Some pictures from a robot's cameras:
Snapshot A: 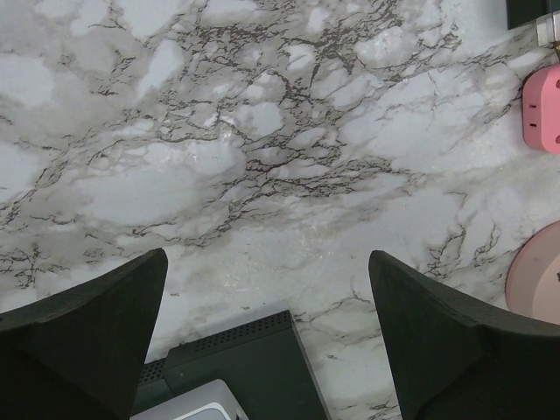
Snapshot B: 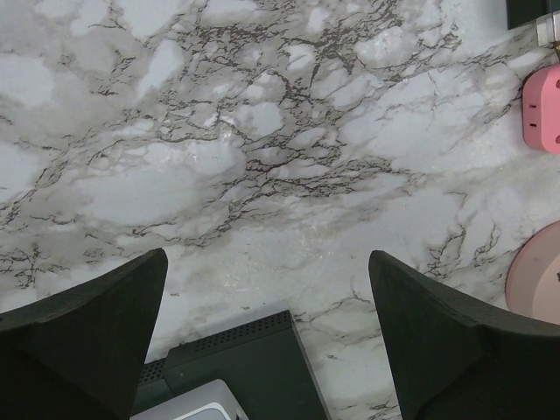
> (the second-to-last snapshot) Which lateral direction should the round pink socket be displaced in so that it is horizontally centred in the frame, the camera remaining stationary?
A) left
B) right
A
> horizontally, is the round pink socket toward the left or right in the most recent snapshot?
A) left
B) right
B
